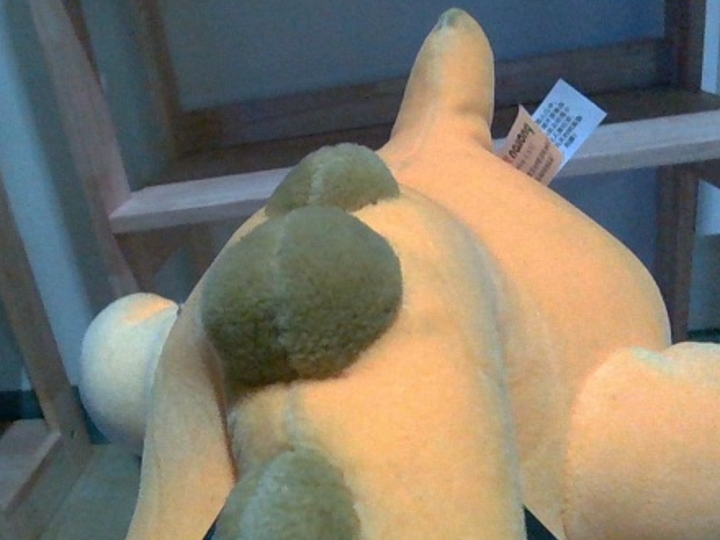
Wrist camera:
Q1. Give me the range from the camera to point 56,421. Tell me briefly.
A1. Approximately 997 millimeters.

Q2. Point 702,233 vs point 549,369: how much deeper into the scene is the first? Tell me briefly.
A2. Just about 748 millimeters.

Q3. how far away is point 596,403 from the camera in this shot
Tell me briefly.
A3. Roughly 137 millimeters from the viewpoint.

